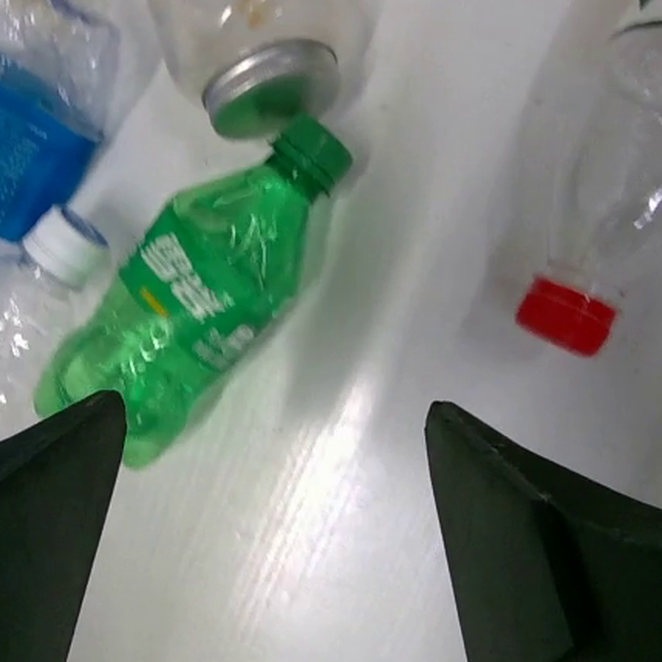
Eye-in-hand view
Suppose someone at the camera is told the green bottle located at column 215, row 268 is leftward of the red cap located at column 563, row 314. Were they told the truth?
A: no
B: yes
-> B
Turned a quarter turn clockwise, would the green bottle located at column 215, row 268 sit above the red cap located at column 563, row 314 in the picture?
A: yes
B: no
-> A
